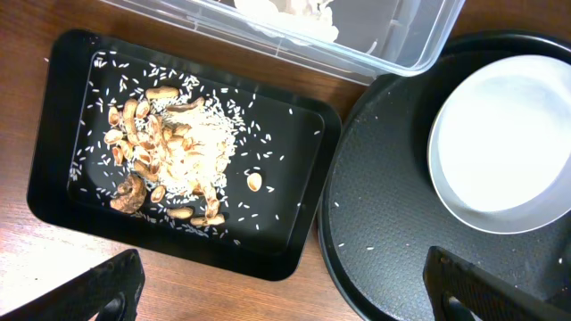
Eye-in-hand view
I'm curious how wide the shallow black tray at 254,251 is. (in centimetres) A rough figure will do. roughly 19 cm
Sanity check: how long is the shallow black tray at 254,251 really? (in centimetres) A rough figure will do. roughly 27 cm
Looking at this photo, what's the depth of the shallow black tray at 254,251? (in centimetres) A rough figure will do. roughly 33 cm
